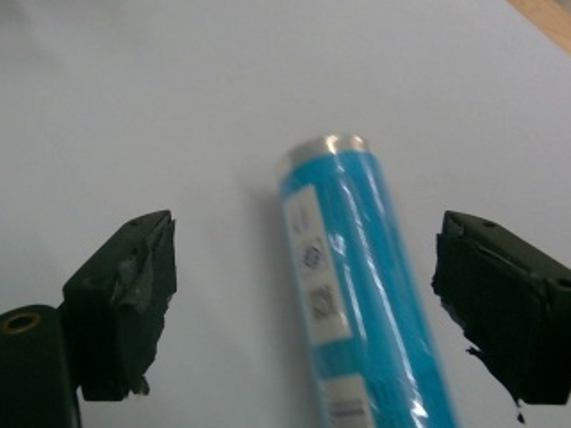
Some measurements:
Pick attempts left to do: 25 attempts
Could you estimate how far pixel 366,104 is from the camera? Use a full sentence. The range from the camera to pixel 366,104 is 11.9 inches.
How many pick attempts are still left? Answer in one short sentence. There are 25 attempts left.
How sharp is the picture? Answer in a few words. Rather blurry and soft
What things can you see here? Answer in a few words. Blue cylinder, black gripper fingers, pale surface
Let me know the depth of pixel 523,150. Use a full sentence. From the viewpoint of this photo, pixel 523,150 is 12.6 inches away.
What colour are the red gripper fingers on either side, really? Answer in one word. Black
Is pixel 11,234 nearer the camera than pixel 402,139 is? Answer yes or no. yes
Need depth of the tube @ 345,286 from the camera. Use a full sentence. Seen from the camera, the tube @ 345,286 lies at a depth of 7.1 inches.
